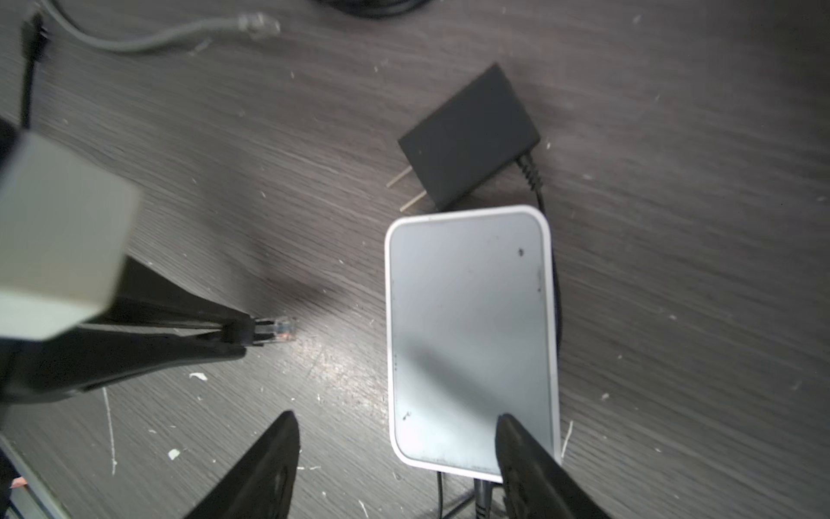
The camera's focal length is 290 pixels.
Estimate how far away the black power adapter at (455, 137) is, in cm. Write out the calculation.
Real size: about 5.7 cm
Edge pixels: (401, 137), (539, 138)
Apparent size = sqrt((539 - 401)^2 + (138 - 137)^2) = 138 px
Depth = focal length * real size / apparent size = 290 * 5.7 / 138 = 12.0 cm
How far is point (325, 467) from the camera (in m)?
0.171
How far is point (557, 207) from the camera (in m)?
0.134
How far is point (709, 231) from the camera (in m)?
0.117
